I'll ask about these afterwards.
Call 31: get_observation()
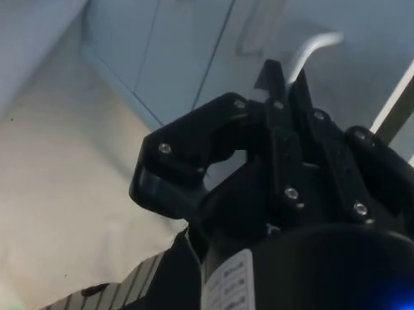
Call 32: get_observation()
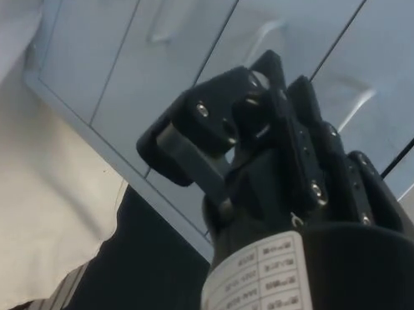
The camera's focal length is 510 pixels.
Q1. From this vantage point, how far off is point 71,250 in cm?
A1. 92.4 cm

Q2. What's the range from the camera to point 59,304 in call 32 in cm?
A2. 109.7 cm

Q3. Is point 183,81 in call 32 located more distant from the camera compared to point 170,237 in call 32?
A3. no

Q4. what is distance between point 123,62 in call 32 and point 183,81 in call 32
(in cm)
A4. 6.4 cm

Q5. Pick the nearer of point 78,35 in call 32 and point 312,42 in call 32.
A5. point 312,42 in call 32

